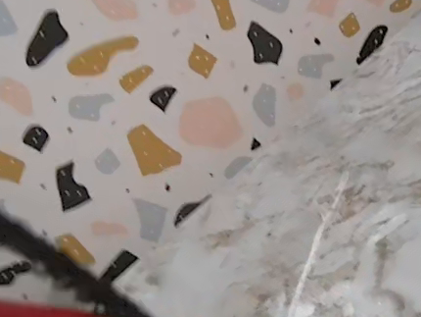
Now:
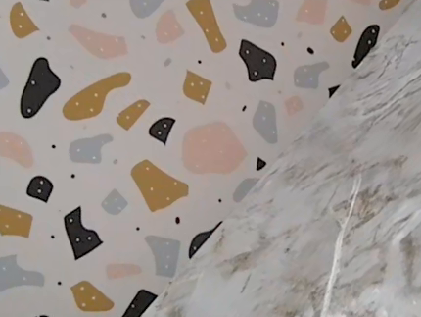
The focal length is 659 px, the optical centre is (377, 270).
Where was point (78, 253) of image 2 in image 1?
[66, 206]
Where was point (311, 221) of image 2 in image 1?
[295, 209]
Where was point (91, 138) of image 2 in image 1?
[92, 96]
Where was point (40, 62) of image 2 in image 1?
[51, 15]
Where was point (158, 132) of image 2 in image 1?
[158, 100]
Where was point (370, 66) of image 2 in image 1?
[373, 66]
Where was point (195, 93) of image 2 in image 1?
[199, 67]
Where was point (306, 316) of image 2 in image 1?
[278, 301]
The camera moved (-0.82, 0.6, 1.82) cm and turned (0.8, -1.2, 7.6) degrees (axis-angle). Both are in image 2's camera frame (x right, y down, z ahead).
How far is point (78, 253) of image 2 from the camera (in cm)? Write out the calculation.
In image 1: (66, 206)
Lens distortion: small, but non-square pixels can throw off triangulation
Depth: about 64.1 cm
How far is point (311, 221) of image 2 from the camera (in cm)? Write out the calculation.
In image 1: (295, 209)
Lens distortion: small, but non-square pixels can throw off triangulation
Depth: about 49.4 cm
